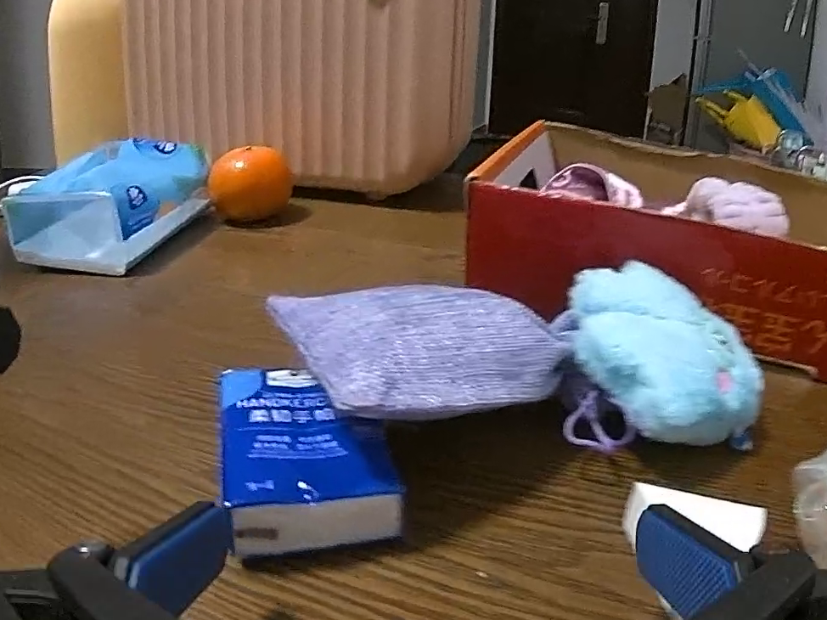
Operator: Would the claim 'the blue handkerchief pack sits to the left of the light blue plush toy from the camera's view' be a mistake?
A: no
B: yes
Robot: A
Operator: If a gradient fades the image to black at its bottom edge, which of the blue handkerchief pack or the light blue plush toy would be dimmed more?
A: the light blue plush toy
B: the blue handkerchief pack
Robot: B
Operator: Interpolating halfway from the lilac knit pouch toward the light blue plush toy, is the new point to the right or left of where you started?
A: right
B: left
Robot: A
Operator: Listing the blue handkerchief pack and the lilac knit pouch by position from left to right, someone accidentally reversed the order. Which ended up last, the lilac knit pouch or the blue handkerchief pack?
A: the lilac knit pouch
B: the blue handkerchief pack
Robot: B
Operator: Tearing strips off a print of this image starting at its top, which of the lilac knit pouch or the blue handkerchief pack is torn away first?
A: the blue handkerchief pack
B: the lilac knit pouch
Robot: B
